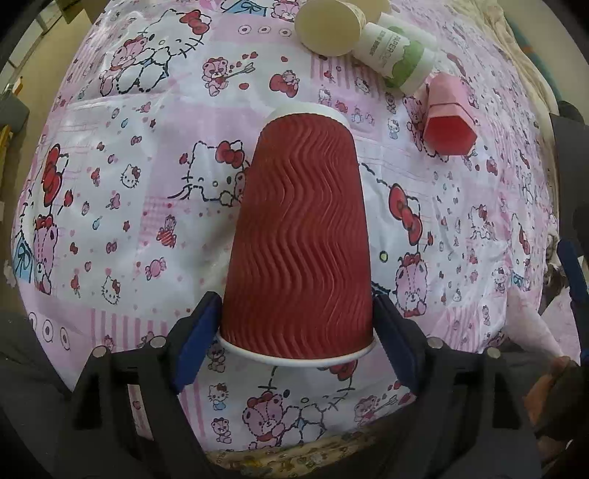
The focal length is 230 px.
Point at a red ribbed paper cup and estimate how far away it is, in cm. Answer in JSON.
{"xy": [300, 236], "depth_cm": 8.9}
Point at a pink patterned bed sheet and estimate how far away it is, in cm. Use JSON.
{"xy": [147, 184], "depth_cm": 13.6}
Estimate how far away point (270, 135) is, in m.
0.110
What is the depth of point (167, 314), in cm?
12.4
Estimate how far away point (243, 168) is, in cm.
16.2
